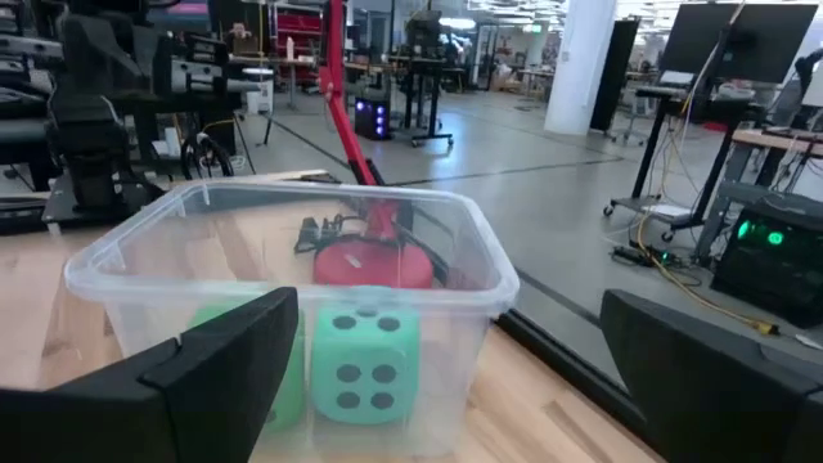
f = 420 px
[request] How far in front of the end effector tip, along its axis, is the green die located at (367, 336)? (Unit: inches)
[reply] 4.4in
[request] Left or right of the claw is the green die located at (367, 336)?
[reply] left
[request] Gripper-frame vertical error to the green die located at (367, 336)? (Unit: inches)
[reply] 3.4in down
